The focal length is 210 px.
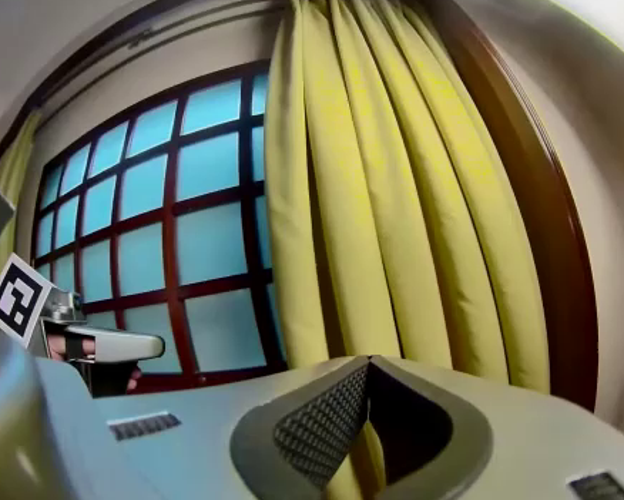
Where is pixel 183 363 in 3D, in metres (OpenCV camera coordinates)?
(-0.401, 0.335, 0.592)

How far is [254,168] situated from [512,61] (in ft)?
2.630

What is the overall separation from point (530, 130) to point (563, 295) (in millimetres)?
391

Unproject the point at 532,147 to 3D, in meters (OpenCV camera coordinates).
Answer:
(0.477, -0.236, 0.286)

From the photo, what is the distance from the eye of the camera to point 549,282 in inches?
11.33

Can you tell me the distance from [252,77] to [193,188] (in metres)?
0.481

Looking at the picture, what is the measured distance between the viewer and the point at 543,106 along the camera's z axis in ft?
0.844

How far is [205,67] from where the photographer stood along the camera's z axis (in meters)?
0.734

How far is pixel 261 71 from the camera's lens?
704 millimetres

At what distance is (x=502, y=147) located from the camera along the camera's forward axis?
36.1cm

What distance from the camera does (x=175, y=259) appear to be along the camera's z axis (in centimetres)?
63.7

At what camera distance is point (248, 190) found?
2.084 ft

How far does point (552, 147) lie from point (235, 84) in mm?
1025

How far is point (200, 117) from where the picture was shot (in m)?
0.704

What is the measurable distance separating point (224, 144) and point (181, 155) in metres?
0.165

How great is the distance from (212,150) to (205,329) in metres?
0.553

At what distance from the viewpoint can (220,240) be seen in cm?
62.7

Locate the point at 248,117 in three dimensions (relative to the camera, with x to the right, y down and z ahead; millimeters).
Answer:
(-236, -444, 675)
